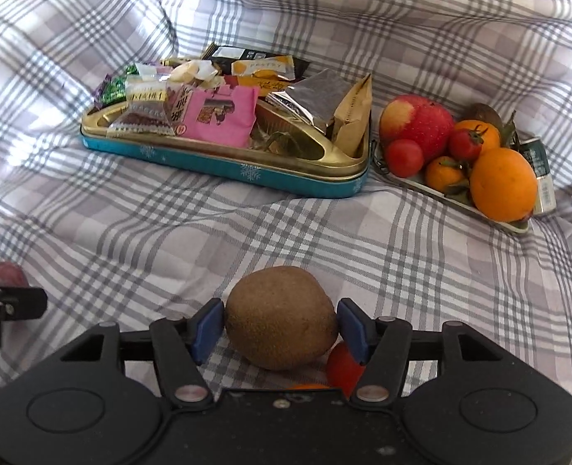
Q: Next, the distance between the red tomato near (343, 367) and the fruit tray near (433, 187).
A: Somewhere around 7.9 inches.
Q: Next, the distance between the brown kiwi near (281, 318) and the small green can near (541, 168).
A: Somewhere around 14.5 inches.
Q: Next, the distance between the spot at pixel (244, 36) and the spot at pixel (546, 194).
A: Somewhere around 17.9 inches.
Q: Next, the distance between the spot at pixel (504, 78) and the red apple near (420, 122).
A: Somewhere around 6.7 inches.
Q: Next, the distance between the spot at pixel (469, 302) and the spot at pixel (293, 347).
A: Somewhere around 5.8 inches.
Q: Next, the distance between the spot at pixel (203, 97) and the spot at pixel (493, 208).
A: Somewhere around 11.1 inches.
Q: how far away is the brown kiwi near (281, 318) from the camera in this shot
A: Depth: 5.4 inches.
Q: Does the gap between the lens and the red tomato near (343, 367) exceed 10 inches?
A: no
